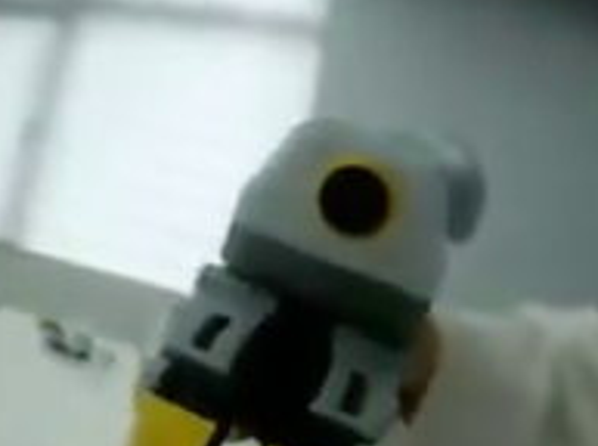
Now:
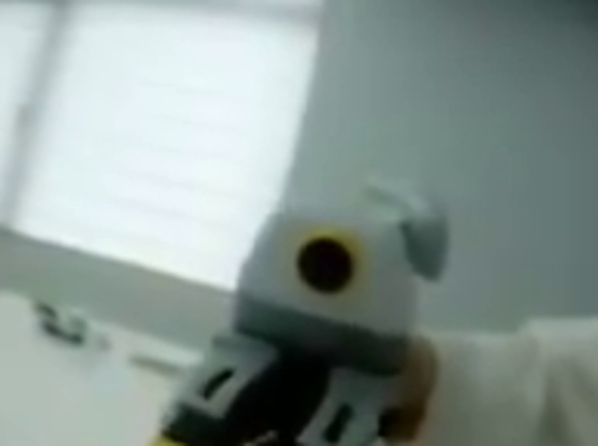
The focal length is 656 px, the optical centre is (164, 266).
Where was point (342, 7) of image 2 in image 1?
[345, 23]
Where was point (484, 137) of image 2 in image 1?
[489, 152]
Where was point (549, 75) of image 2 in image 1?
[553, 89]
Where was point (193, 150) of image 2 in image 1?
[198, 166]
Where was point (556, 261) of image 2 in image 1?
[560, 275]
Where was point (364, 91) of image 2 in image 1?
[368, 106]
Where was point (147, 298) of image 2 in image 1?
[151, 315]
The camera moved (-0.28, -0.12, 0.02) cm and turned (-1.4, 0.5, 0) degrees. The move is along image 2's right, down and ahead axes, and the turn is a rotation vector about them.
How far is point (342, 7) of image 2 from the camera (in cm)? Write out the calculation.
Match in image 1: (345, 23)
Lens distortion: too large to triangulate
Depth ~ 235.7 cm
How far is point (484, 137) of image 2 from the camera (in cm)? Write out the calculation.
Match in image 1: (489, 152)
Lens distortion: too large to triangulate
Depth ~ 221.5 cm
